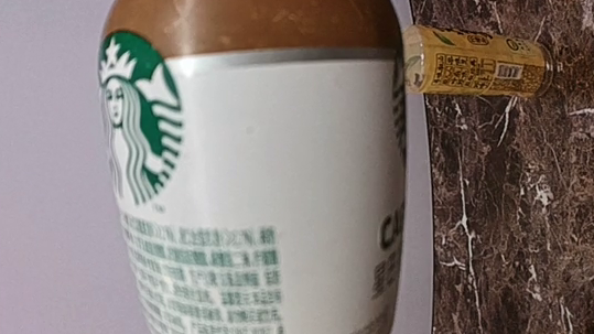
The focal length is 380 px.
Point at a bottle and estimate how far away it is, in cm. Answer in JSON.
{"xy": [252, 78], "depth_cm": 3.7}
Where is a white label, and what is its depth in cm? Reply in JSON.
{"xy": [259, 171], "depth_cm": 3.9}
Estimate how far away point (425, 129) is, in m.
0.604
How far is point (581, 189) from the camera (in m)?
0.286
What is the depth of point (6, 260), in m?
0.510
